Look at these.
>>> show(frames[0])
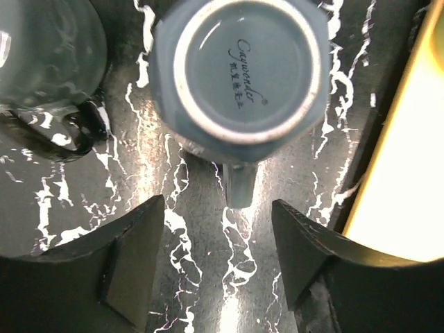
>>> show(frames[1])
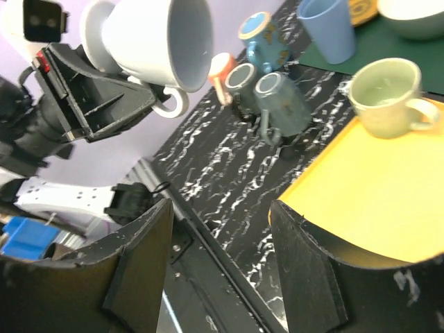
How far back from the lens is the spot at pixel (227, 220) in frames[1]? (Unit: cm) 53.6 cm
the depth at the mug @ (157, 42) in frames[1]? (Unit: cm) 20.4 cm
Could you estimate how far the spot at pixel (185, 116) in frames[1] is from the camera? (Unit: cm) 83.0 cm
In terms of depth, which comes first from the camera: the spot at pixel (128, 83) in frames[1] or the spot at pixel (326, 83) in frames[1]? the spot at pixel (128, 83) in frames[1]
